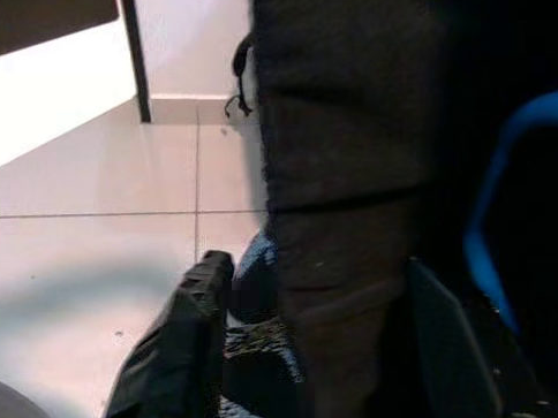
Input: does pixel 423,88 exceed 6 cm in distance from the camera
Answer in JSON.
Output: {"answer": true}
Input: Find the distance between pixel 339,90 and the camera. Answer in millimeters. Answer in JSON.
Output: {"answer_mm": 92}
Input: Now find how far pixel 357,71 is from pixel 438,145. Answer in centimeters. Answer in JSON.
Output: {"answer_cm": 2.5}
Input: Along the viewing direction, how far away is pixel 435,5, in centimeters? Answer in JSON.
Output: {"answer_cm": 8.8}
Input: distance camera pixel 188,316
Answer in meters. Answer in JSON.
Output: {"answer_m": 0.090}
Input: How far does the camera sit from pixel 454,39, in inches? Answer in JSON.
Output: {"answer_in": 3.6}
